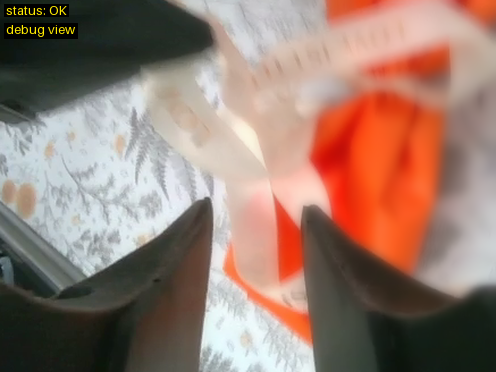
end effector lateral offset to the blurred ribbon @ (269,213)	6 mm right
